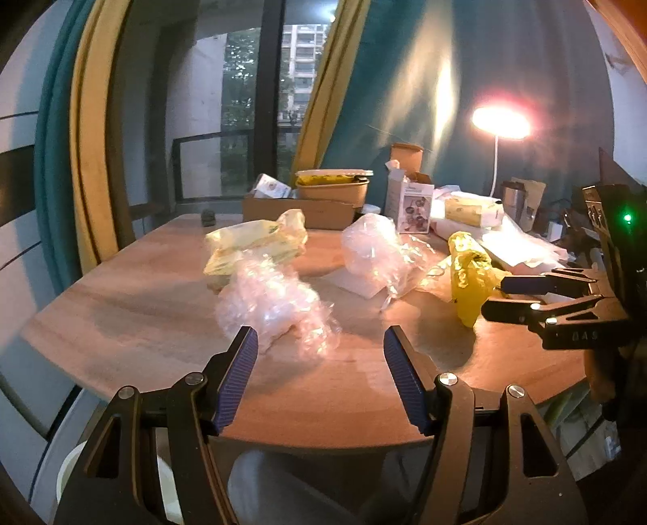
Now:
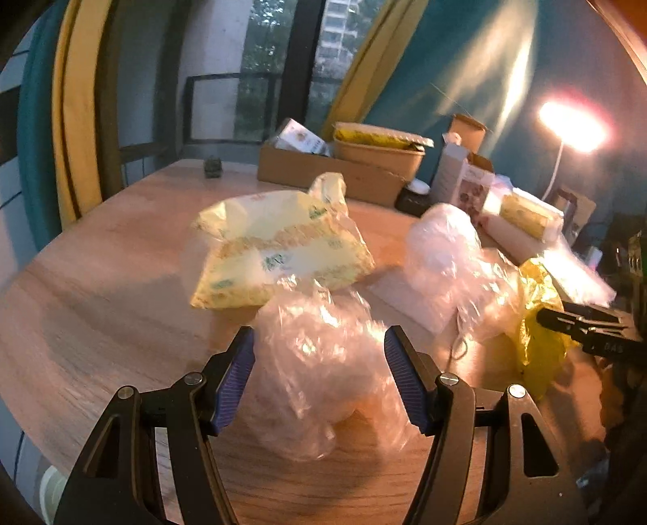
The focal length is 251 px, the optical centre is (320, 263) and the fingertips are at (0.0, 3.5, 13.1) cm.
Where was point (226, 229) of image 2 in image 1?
[223, 243]
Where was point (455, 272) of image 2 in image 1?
[375, 255]
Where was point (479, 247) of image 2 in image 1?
[396, 236]
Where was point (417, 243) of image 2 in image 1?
[347, 242]
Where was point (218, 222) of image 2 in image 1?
[216, 240]
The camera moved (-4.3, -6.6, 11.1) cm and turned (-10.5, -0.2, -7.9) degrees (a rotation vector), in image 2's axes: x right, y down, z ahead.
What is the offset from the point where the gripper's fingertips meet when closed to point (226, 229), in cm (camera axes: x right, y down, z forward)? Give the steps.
Match in image 1: (223, 243)
Lens distortion: small
Corrected for the turn = (223, 243) rotated by (10.5, 0.2, 7.9) degrees = (227, 182)
Disparity in y = 182 - 229 = -47 px
Pixels from centre = 182 - 263 = -81 px
Depth = (focal length * move down - pixels from centre * move ahead) / disparity = (251 * (-6.6) - (-81) * 11.1) / (-47) = (-1656.6 - (-899.1)) / (-47) = -757.5 / (-47) = 16.1 cm
Right of the camera: about -6.5 cm
Down from the camera: about -2.3 cm
From the fingertips = (right, down, depth) - fingertips = (-6.5, -2.3, 16.1) - (0.0, 3.5, 13.1) = (-6.5, -5.8, 3.0) cm
Would the fingertips close on that exact spot? no
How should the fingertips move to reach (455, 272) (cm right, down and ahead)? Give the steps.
Match in image 1: (375, 255)
Lens distortion: too large to triangulate
Estimated depth: about 19.1 cm
Right of the camera: about 11.4 cm
Down from the camera: about 0.8 cm
From the fingertips = (right, down, depth) - fingertips = (11.4, 0.8, 19.1) - (0.0, 3.5, 13.1) = (11.4, -2.7, 6.0) cm
Would the fingertips close on that exact spot? no
